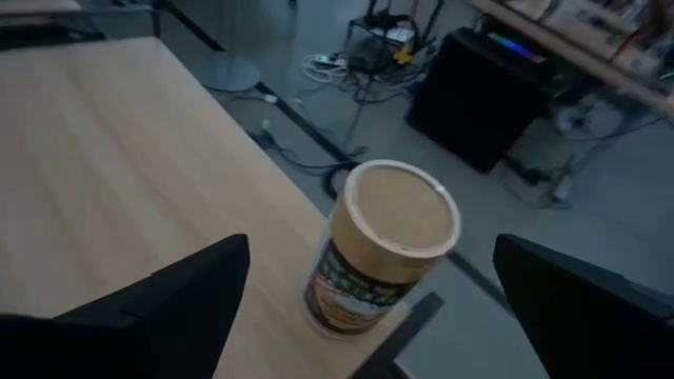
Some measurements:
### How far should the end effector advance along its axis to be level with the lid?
Ignoring sideways offset, the lid is ahead of the fingertips along the gripper's pointing direction by 5.3 centimetres.

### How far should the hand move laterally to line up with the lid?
The lateral shift required before the jaws line up with the lid is 1.8 centimetres right.

